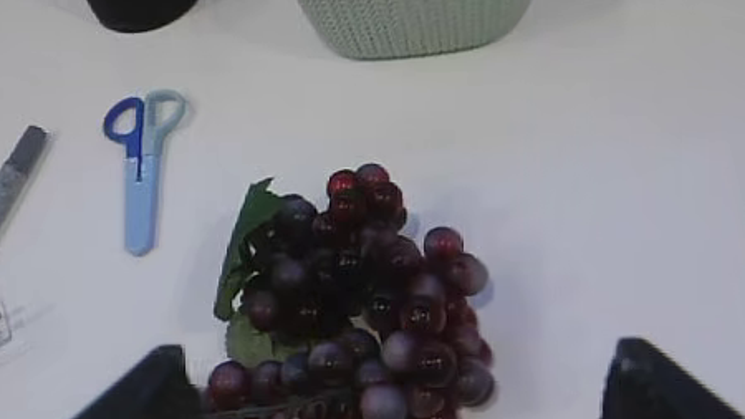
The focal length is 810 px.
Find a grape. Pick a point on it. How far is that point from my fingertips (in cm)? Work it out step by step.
Where the fingertips would meet: at (392, 364), depth ≈ 12.1 cm
Grape: at (466, 274), depth ≈ 35.4 cm
Ahead = object depth − fingertip depth = 35.4 − 12.1 = 23.3 cm
Right of the fingertips ≈ 3.0 cm
Down from the fingertips ≈ 0.9 cm
Straight-line distance = √(ahead² + right² + down²) = √(23.3² + 3.0² + 0.9²) = 23.5 cm
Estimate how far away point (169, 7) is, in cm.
56.5
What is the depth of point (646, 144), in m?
0.442
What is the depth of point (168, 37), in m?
0.563
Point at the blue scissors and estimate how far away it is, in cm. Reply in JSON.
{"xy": [149, 133], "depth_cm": 49.8}
